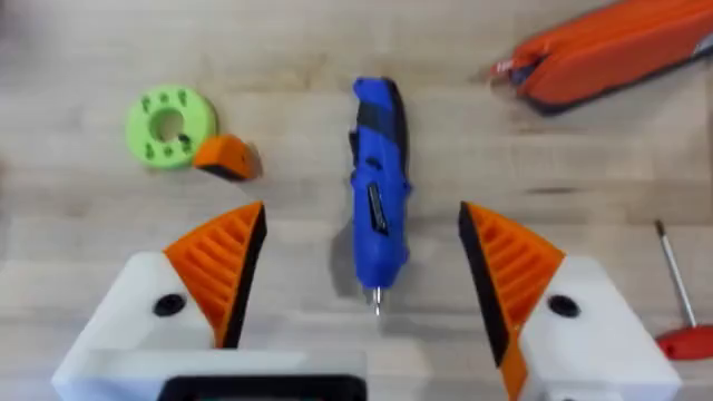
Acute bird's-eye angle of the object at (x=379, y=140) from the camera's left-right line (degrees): 87 degrees
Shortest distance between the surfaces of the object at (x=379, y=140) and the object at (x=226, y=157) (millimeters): 99 millimeters
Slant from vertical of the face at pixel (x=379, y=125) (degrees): 86 degrees
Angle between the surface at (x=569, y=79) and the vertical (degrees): 16 degrees
